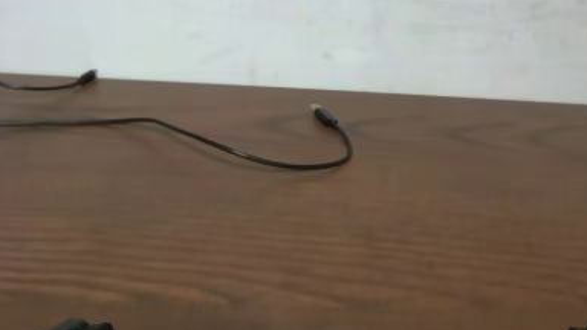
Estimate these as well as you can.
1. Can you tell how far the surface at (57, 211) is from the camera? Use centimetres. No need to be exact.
40 cm
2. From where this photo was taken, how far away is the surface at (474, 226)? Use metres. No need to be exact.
0.39 m
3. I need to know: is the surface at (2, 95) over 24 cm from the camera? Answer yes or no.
yes
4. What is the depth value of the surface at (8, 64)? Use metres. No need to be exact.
0.62 m
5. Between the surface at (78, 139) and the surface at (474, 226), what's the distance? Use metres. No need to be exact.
0.37 m
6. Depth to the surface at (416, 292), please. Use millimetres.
328 mm
